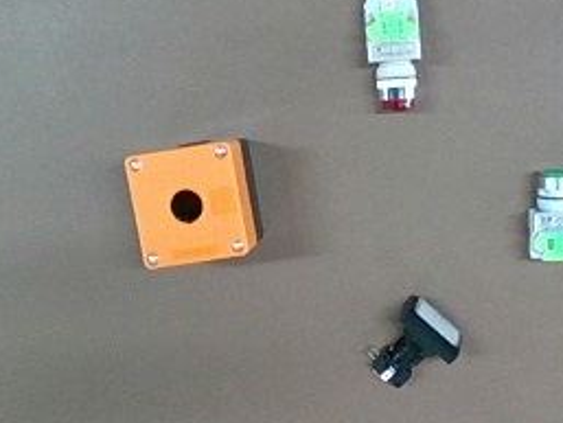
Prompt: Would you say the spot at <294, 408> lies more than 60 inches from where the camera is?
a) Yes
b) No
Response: b

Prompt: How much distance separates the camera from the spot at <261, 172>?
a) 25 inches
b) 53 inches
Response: a

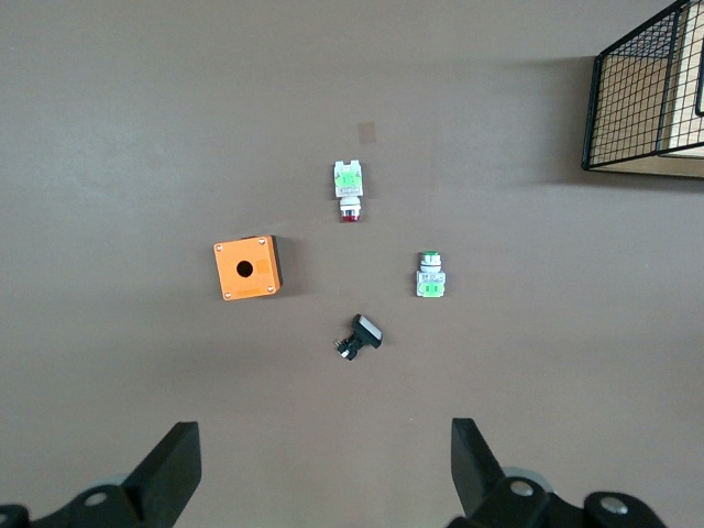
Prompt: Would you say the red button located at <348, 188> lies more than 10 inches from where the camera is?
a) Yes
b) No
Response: a

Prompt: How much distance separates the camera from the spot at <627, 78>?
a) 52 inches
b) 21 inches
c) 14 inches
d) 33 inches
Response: b

